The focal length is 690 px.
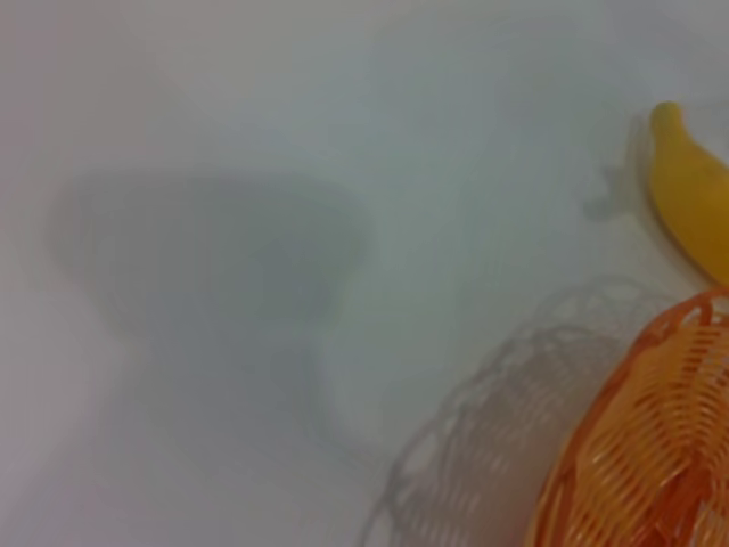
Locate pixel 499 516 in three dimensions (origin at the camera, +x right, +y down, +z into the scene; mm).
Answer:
(48, 81, 234)

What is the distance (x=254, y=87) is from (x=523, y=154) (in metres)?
0.123

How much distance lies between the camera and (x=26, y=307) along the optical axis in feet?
0.669

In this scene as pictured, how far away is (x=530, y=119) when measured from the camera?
32.3 centimetres

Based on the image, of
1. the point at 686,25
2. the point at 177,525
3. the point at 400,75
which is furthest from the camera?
the point at 686,25

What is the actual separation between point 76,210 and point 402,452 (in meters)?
0.131

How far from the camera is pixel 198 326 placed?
0.726 feet

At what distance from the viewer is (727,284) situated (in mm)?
316

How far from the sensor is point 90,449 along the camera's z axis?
0.640 ft

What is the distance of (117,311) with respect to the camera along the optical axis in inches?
8.41

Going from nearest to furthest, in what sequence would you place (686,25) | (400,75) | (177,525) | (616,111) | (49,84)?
(177,525)
(49,84)
(400,75)
(616,111)
(686,25)

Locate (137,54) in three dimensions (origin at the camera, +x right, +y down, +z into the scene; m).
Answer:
(-0.080, -0.081, 0.254)

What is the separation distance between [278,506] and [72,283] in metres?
0.092

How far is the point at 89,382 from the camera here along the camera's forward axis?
0.202 metres

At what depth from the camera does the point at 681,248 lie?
32.6 centimetres

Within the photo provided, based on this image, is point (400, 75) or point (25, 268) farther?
point (400, 75)

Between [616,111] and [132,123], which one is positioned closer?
[132,123]

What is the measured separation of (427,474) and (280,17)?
19.0cm

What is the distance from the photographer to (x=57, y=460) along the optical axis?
0.191 metres

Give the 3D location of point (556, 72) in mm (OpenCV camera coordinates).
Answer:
(98, -101, 343)

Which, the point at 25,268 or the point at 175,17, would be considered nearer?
the point at 25,268

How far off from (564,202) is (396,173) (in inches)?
3.23
